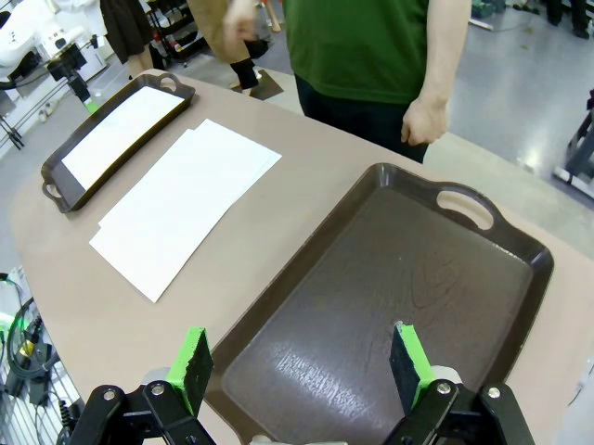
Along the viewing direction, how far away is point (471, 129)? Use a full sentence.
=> Point (471, 129) has a depth from the camera of 1.710 m.
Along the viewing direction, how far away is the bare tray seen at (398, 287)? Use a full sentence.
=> The bare tray seen at (398, 287) has a depth from the camera of 0.385 m.
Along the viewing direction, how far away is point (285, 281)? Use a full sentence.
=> Point (285, 281) has a depth from the camera of 0.401 m.
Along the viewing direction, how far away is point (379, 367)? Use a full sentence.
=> Point (379, 367) has a depth from the camera of 0.341 m.
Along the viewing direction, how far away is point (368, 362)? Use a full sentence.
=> Point (368, 362) has a depth from the camera of 0.347 m.
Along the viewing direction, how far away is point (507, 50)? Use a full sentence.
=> Point (507, 50) has a depth from the camera of 2.133 m.
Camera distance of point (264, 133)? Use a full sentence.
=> Seen from the camera, point (264, 133) lies at a depth of 0.580 m.
